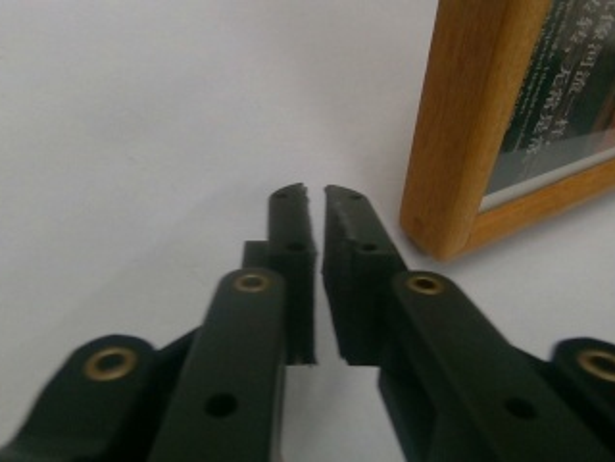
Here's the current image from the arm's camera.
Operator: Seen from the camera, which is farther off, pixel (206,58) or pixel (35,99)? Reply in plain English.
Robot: pixel (206,58)
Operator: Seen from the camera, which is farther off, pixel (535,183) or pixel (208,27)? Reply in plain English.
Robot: pixel (208,27)
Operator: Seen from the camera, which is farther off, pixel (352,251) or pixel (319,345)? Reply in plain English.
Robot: pixel (319,345)
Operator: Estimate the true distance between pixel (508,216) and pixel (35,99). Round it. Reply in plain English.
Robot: It's about 0.16 metres.
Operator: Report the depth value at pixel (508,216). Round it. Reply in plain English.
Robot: I'd estimate 0.14 metres.
